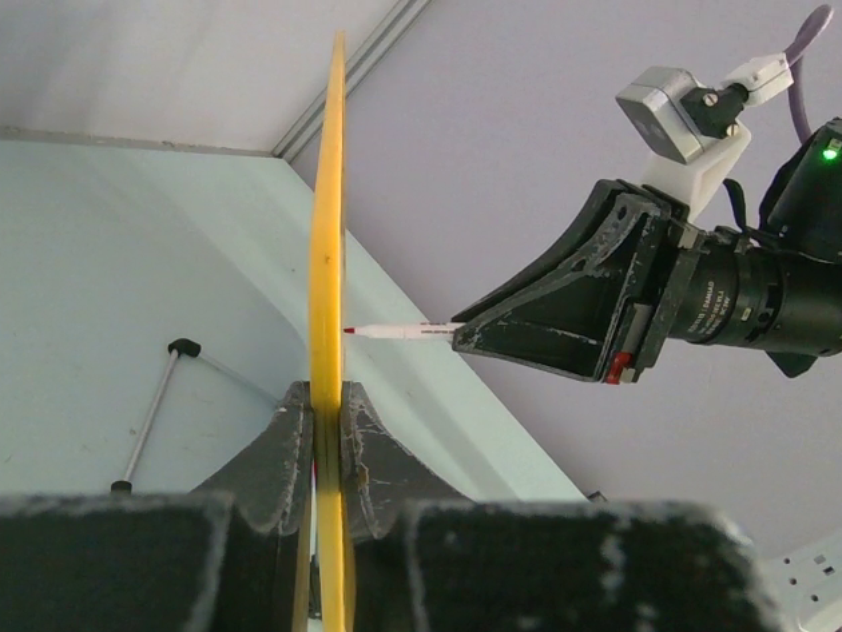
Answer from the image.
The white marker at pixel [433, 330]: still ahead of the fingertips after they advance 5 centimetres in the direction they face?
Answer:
Yes
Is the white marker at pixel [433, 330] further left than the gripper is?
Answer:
No
